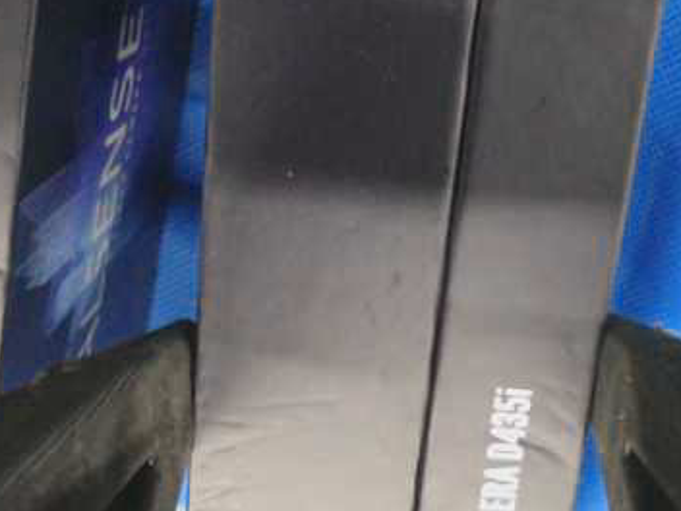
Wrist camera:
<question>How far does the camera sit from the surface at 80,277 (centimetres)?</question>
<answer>The depth is 20.4 centimetres.</answer>
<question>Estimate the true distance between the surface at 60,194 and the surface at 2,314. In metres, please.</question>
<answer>My estimate is 0.022 metres.</answer>
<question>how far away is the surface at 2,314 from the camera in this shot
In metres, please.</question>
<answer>0.169 metres.</answer>
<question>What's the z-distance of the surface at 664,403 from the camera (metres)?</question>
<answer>0.127 metres.</answer>
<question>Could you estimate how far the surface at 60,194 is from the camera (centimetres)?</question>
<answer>18.3 centimetres from the camera.</answer>
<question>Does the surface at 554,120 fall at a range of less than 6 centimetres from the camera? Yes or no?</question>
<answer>No</answer>
